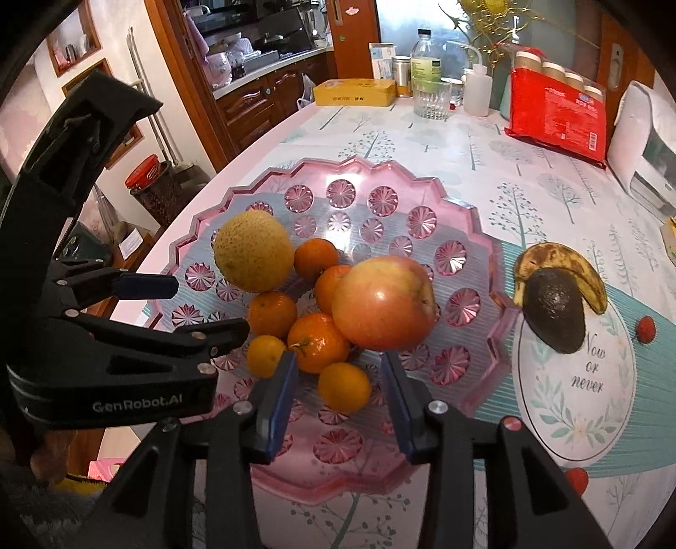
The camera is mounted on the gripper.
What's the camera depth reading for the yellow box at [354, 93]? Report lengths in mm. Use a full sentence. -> From the lens, the yellow box at [354, 93] is about 461 mm away.
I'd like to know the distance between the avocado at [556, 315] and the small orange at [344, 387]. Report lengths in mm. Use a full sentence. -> Measured point to point, the avocado at [556, 315] and the small orange at [344, 387] are 173 mm apart.
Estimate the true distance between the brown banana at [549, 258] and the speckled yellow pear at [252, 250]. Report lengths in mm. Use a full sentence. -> The actual distance between the brown banana at [549, 258] and the speckled yellow pear at [252, 250] is close to 270 mm.
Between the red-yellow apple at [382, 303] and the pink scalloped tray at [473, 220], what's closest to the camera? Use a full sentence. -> Between the red-yellow apple at [382, 303] and the pink scalloped tray at [473, 220], the one closer to the camera is the red-yellow apple.
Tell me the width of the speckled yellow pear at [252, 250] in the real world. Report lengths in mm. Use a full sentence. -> Width-wise, the speckled yellow pear at [252, 250] comes in at 58 mm.
